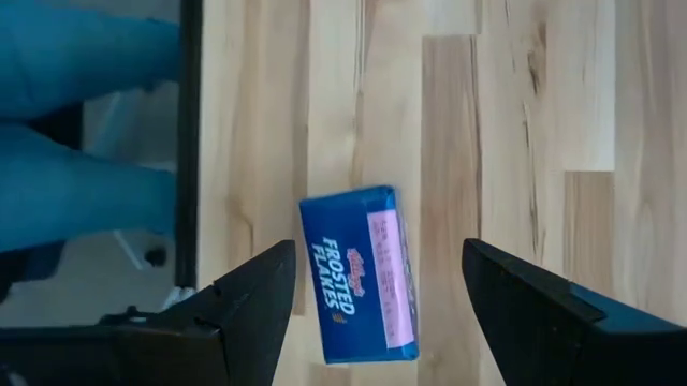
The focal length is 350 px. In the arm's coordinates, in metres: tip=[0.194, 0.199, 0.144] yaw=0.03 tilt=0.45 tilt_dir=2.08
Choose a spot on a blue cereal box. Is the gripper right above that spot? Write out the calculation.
Blue cereal box: at (356, 272)
Going straight down, the gripper lands at: (394, 241)
Gap right in the picture ≈ -0.014 m
Gap up in the picture ≈ -0.013 m
Picture right, in the arm's axes = (cos(yaw), sin(yaw)) = (cos(0.03), sin(0.03)) = (1.000, 0.030)
Picture up, in the arm's axes = (-sin(yaw), cos(yaw)) = (-0.030, 1.000)
Move = gap right · picture right + gap up · picture up = -0.014 · (1.000, 0.030) + (-0.013) · (-0.030, 1.000) = (-0.014, -0.013) m
Target = tip + move = (0.194, 0.199) + (-0.014, -0.013) = (0.180, 0.186) m
Length of the move = √((-0.014)² + (-0.013)²) = 0.019 m
Lined up (within 0.02 m)? 0.019 < 0.02, so yes
